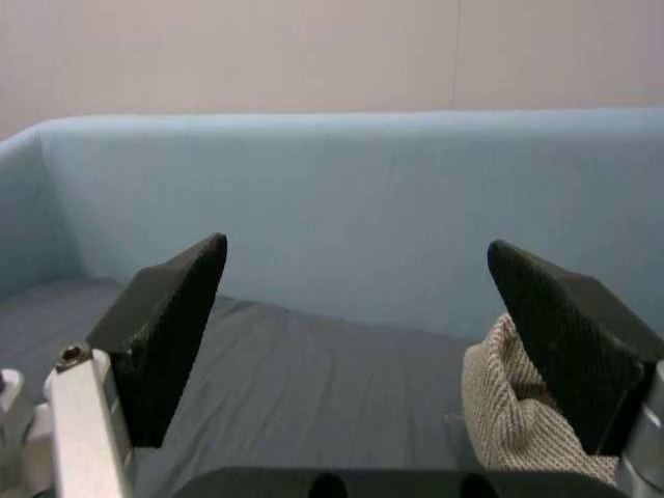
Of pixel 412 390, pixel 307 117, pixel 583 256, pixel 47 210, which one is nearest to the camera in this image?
pixel 412 390

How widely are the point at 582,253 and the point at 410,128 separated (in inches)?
15.87

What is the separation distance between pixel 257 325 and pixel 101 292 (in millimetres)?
510

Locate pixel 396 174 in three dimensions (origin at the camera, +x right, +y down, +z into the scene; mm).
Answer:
(151, -130, 764)

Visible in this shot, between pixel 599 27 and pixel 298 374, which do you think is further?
pixel 599 27

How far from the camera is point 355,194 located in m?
0.80

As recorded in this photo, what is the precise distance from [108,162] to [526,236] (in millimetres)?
1107

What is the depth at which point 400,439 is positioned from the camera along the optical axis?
1.544 ft

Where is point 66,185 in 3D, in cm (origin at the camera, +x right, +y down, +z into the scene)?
(-80.8, -15.2, 102.5)

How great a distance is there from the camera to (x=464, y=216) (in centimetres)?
73.8

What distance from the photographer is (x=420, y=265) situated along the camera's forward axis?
0.78m

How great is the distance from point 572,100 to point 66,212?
141.4 cm

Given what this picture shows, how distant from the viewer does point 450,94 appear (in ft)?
2.74

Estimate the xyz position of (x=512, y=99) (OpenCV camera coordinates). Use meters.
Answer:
(0.434, -0.273, 0.802)

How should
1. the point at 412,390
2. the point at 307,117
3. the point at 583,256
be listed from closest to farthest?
the point at 412,390 → the point at 583,256 → the point at 307,117

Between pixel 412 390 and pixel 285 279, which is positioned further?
pixel 285 279

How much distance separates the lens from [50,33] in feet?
3.57

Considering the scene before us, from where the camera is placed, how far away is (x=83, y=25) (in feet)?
3.45

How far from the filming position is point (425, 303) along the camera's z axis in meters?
0.79

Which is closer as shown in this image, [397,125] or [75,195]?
[397,125]

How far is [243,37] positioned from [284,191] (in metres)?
0.37

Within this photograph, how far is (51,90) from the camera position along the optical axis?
1.14 m

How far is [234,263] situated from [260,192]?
6.48 inches
